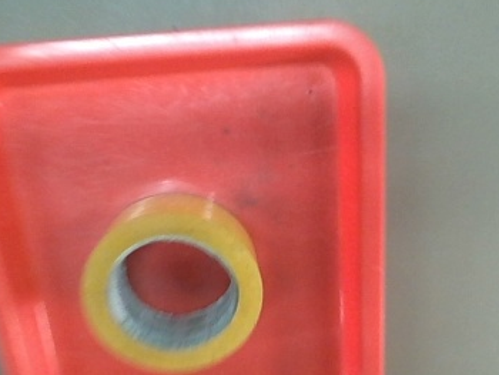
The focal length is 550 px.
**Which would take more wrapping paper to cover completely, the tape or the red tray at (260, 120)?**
the red tray

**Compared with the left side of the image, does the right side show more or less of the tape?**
less

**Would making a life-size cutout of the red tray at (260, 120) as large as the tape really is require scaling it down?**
yes

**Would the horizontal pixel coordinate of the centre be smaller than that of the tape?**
no

